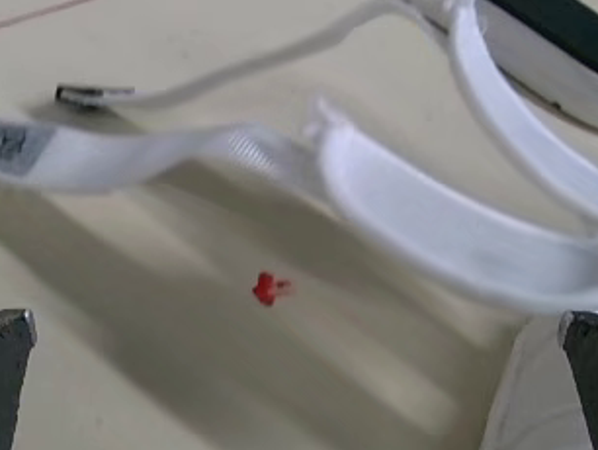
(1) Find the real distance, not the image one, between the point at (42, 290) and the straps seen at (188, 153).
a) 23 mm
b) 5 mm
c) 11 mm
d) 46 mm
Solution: d) 46 mm
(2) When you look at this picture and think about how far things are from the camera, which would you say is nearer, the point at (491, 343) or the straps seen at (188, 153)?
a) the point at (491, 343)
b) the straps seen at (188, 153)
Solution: b) the straps seen at (188, 153)
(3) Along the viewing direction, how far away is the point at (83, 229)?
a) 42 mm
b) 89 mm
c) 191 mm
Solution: c) 191 mm
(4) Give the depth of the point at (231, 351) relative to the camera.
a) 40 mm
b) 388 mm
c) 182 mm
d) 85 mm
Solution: c) 182 mm
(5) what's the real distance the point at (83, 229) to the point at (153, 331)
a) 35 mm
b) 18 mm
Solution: a) 35 mm
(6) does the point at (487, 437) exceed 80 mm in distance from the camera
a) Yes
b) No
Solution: a) Yes
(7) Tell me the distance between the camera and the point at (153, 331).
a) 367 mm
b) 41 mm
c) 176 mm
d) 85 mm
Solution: c) 176 mm
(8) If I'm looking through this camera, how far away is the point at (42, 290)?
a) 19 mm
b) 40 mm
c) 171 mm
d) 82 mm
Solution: c) 171 mm
